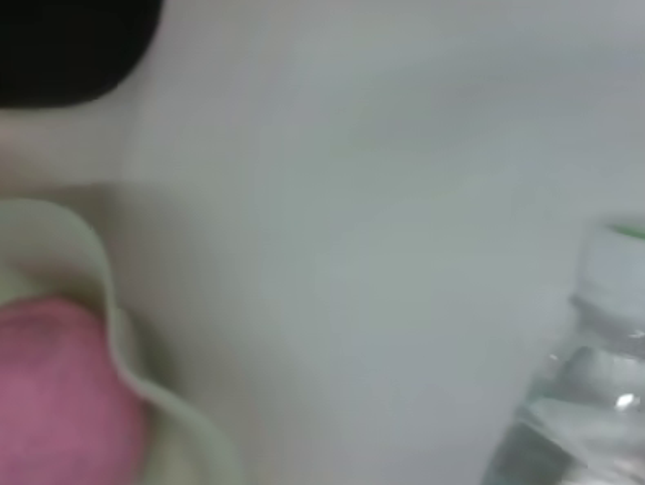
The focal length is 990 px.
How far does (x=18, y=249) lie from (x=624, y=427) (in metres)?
0.170

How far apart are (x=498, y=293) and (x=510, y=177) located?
0.032 m

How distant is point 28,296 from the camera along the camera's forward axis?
31.5 cm

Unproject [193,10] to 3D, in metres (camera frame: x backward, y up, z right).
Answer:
(-0.293, 0.069, -0.038)

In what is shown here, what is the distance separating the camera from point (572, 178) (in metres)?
0.260

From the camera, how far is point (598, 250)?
0.854 feet

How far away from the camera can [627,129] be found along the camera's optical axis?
0.831ft

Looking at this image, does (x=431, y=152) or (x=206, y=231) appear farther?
(x=206, y=231)

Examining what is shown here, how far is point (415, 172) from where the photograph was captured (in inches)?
10.84

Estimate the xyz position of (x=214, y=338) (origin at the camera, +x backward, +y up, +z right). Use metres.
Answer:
(-0.306, -0.030, -0.033)

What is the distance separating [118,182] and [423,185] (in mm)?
98

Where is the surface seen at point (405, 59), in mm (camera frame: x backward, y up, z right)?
(-272, 50, 23)

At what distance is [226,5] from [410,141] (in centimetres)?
6.8

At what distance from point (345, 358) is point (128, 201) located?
8.4 centimetres

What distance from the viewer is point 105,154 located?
1.020 ft

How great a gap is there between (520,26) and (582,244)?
6.0 centimetres

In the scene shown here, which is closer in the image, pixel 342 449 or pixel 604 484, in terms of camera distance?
pixel 604 484

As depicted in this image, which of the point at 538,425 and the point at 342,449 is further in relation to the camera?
the point at 342,449

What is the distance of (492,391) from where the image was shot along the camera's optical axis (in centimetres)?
27.7

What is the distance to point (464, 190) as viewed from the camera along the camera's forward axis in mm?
271

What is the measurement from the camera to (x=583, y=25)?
0.832 ft
